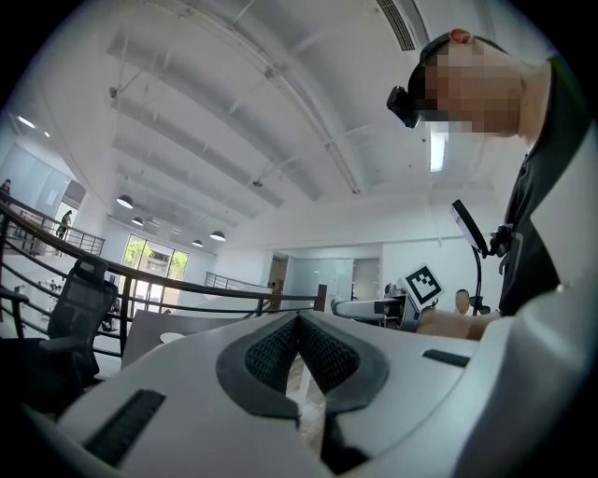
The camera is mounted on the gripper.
<question>Checking: how far is the spot at <213, 182> from my camera right now?</question>
<answer>391cm</answer>
<question>If I'm looking through this camera, how far away is the spot at <412, 151>?</question>
<answer>190cm</answer>
<question>closest to cam between the spot at <215, 131> and the spot at <348, 192>?</question>
<answer>the spot at <215, 131></answer>
<question>How far does the camera sit from the spot at <201, 163>?</question>
<answer>315cm</answer>
<question>Give the depth of the spot at <405, 324> relative to the camera.</question>
<answer>17cm</answer>
<question>Would you say the spot at <399, 271> sits under 540cm away from the camera?</question>
<answer>yes</answer>
